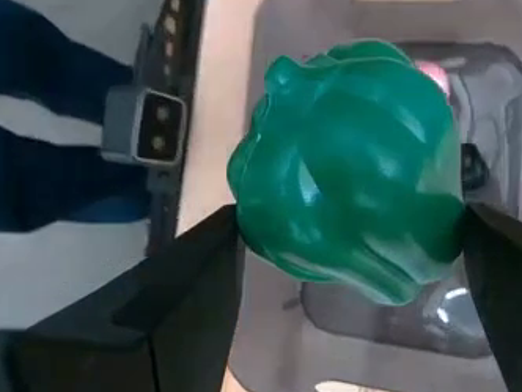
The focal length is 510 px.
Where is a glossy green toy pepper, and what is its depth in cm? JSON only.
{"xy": [345, 184], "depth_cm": 8.8}
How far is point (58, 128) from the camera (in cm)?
136.5
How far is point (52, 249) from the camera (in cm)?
138.8
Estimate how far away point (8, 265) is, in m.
1.429
